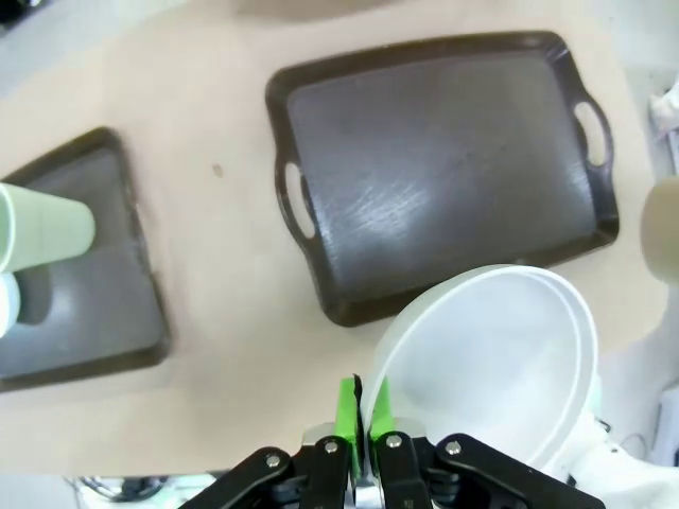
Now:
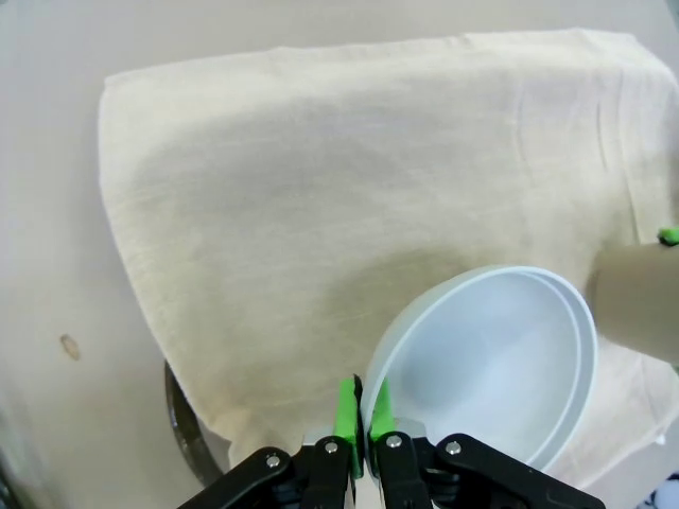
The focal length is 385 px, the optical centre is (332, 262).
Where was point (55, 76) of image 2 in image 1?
[201, 49]
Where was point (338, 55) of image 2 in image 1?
[333, 41]
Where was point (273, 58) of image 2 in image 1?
[302, 44]
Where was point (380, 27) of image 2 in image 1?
[354, 26]
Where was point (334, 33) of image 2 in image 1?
[331, 31]
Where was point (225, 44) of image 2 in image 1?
[281, 38]
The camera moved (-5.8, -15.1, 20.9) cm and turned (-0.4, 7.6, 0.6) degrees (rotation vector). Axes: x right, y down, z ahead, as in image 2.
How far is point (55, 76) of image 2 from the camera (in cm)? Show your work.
Same point in image 1: (201, 49)
Lens distortion: too large to triangulate
Depth by eye ≈ 14.8 cm
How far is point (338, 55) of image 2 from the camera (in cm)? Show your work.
Same point in image 1: (333, 41)
Lens distortion: too large to triangulate
Depth by eye ≈ 18.7 cm
